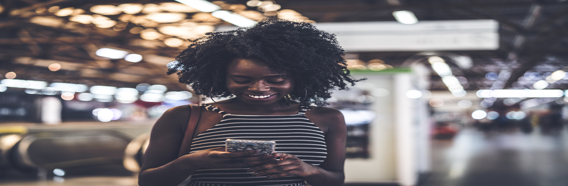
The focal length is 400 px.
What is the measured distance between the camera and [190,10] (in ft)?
32.9

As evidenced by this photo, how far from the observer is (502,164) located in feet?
32.1

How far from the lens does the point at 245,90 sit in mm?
1311

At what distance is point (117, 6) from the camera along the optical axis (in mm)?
9805

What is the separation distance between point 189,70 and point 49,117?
37.8 ft

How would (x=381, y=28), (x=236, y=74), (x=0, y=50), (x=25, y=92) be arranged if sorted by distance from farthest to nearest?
1. (x=0, y=50)
2. (x=25, y=92)
3. (x=381, y=28)
4. (x=236, y=74)

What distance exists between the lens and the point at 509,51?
1362 centimetres

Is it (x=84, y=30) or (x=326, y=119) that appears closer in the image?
(x=326, y=119)

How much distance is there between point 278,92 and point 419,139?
7.29 metres

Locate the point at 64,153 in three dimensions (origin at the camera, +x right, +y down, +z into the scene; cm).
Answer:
(-455, 126, 829)

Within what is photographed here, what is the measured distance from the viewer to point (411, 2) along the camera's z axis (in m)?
10.2

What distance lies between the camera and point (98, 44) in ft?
43.2

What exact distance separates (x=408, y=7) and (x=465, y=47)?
9.34ft

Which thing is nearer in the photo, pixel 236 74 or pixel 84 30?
pixel 236 74

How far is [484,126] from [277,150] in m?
38.4

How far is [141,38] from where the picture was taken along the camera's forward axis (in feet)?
44.3

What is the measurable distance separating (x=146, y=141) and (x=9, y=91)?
5.86 metres

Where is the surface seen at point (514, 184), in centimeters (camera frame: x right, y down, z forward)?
(395, 156, 686)

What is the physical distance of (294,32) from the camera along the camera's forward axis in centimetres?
142

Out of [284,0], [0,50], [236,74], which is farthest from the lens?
[0,50]

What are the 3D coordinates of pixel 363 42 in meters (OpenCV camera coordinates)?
(1.29, -0.82, 6.48)

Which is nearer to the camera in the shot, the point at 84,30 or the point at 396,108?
the point at 396,108

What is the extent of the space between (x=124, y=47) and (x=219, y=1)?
6225 millimetres
